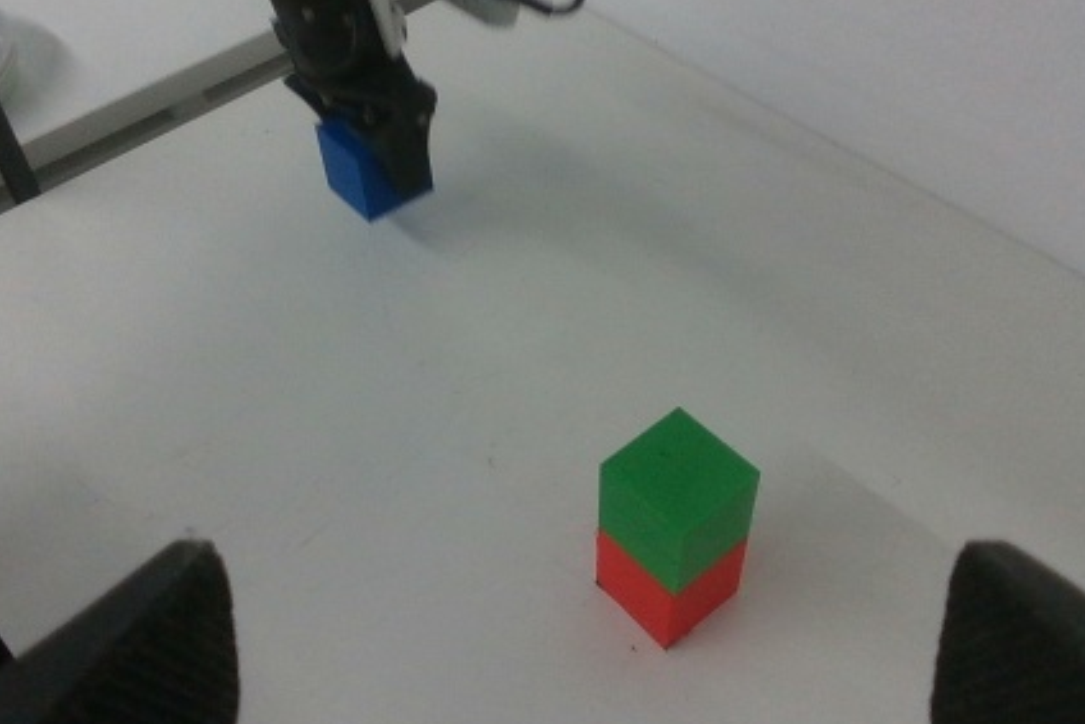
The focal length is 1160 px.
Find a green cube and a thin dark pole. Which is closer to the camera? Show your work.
Green cube: pixel (674, 479), depth ≈ 49.3 cm
Thin dark pole: pixel (26, 185), depth ≈ 76.2 cm
Compare the depths: 49.3 < 76.2
Answer: green cube
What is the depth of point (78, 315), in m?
0.709
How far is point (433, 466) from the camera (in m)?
0.627
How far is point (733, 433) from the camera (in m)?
0.636
